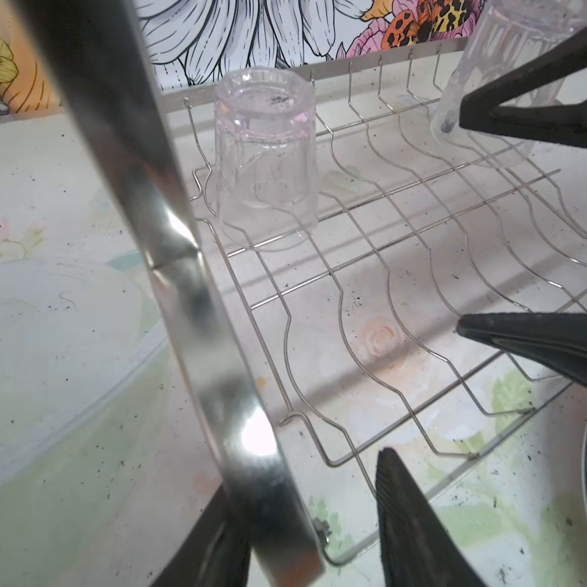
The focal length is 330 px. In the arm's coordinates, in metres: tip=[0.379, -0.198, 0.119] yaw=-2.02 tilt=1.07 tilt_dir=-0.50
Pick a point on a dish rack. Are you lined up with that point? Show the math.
Dish rack: pixel (439, 239)
Going straight down, the gripper lands at: (298, 498)
Error right in the picture: about 0.117 m
Error up in the picture: about 0.177 m
Picture right, in the arm's axes = (cos(yaw), sin(yaw)) = (cos(-2.02), sin(-2.02)) = (-0.434, -0.901)
Picture up, in the arm's axes = (-sin(yaw), cos(yaw)) = (0.901, -0.434)
Move = error right * picture right + error up * picture up = 0.117 * (-0.434, -0.901) + 0.177 * (0.901, -0.434) = (0.109, -0.182) m
Goal = tip + move = (0.379, -0.198) + (0.109, -0.182) = (0.488, -0.380) m
Length of the move = sqrt(0.109^2 + (-0.182)^2) = 0.212 m
Lined up (within 0.02 m)? 0.212 >= 0.02, so no
